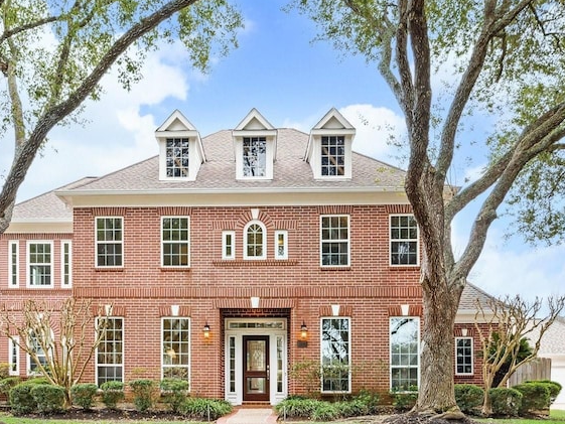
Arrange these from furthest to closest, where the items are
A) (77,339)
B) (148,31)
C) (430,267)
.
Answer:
1. (77,339)
2. (430,267)
3. (148,31)

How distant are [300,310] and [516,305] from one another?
5.60m

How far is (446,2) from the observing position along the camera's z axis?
51.1 ft

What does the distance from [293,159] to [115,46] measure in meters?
9.93

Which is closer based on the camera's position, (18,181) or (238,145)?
(18,181)

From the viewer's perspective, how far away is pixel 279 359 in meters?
20.0

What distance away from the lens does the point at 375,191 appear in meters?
19.3

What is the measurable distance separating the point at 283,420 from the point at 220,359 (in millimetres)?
3649

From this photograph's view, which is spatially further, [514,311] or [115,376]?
[115,376]

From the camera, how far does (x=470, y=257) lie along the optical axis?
593 inches

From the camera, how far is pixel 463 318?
66.6 ft

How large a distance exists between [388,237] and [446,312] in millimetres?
4926

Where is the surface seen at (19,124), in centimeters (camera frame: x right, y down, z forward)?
(-530, -177, 1381)

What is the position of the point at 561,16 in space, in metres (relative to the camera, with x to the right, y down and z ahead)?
(5.73, -4.02, 15.09)

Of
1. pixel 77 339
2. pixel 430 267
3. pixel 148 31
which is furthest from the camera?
pixel 77 339

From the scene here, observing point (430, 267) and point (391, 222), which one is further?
point (391, 222)

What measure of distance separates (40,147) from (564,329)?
111 feet

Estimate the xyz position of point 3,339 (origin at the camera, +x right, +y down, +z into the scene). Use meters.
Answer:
(-8.80, 4.04, 21.37)

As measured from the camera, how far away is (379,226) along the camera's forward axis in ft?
64.0

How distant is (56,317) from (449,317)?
12204mm

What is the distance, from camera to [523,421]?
1639 cm

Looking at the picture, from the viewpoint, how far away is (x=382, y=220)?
19.5m

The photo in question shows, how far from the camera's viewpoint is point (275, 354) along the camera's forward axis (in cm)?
1996
